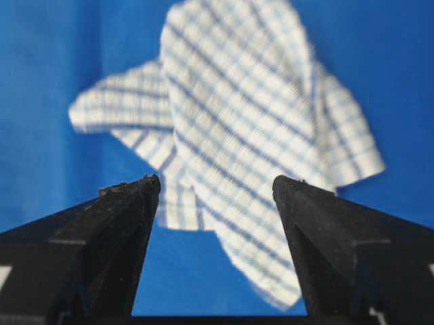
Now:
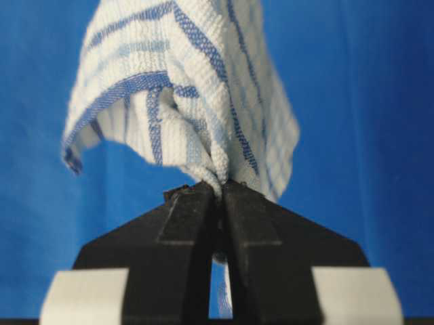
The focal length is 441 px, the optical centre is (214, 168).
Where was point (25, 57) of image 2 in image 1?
out of view
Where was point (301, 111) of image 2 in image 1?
[374, 12]
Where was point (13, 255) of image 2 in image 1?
out of view
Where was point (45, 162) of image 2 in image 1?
[27, 77]
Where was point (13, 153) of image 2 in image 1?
out of view
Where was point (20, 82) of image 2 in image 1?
out of view
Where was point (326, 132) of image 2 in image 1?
[409, 41]
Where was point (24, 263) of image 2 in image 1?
[0, 210]
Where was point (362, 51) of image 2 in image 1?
out of view
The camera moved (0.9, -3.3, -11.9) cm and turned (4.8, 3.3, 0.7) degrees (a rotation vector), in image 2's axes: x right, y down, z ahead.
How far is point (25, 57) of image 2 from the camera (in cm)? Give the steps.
Match in image 1: out of view, so can't triangulate
Estimated depth ~ 46.7 cm
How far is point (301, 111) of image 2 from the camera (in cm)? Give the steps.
Match in image 1: (374, 12)
Lens distortion: small
Without the rotation = (374, 12) rotated by (-4.8, -3.3, -0.7) degrees = (341, 53)
Parallax in y = 53 - 111 = -58 px
Pixels from centre = 53 - 168 = -115 px
Depth = (focal length * move down - pixels from centre * move ahead) / parallax = (441 * (-3.3) - (-115) * (-11.9)) / (-58) = (-1455.3 - 1368.5) / (-58) = -2823.8 / (-58) = 48.7 cm
